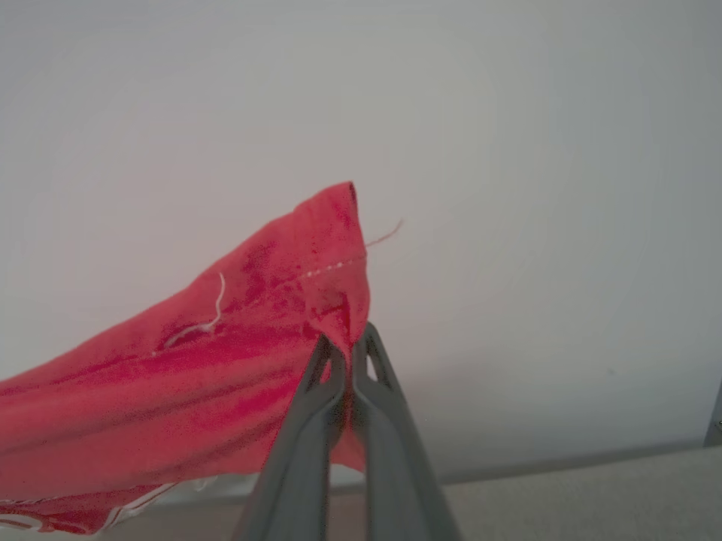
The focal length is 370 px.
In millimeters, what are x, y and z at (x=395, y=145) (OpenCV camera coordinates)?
(25, -89, 267)

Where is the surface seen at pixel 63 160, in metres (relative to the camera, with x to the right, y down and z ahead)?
(-0.233, -0.087, 0.273)

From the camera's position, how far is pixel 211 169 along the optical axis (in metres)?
0.272

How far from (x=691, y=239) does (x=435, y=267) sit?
0.213 metres

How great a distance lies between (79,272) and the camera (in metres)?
0.331

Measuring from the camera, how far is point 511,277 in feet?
1.096

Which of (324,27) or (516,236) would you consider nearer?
(324,27)

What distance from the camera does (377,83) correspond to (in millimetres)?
246

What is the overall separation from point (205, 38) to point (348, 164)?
0.123 meters

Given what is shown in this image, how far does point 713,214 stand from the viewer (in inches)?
11.95

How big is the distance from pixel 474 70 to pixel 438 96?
0.089ft

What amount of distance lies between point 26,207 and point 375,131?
0.303 m

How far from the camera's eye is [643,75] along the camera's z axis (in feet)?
0.809

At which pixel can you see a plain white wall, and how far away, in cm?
(537, 150), 27.0 cm

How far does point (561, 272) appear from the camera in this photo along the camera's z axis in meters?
0.331

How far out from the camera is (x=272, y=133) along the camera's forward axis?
0.260 m

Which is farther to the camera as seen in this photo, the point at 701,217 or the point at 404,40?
the point at 701,217
